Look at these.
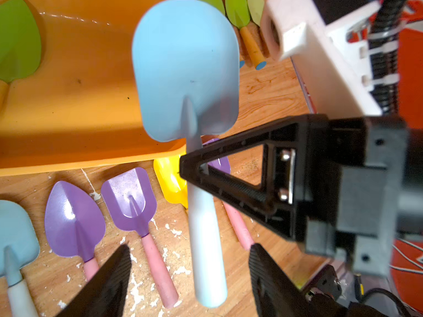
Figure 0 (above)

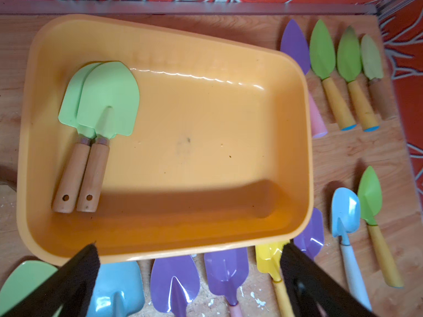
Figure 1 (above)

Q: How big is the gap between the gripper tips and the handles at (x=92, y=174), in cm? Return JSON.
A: {"estimate_cm": 17.7}
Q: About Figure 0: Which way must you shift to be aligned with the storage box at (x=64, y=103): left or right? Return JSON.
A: {"estimate": "left"}
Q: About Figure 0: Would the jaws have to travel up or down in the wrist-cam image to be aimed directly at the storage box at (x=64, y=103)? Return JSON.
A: {"estimate": "up"}
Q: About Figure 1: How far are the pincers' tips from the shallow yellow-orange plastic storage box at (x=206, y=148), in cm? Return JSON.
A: {"estimate_cm": 21.3}
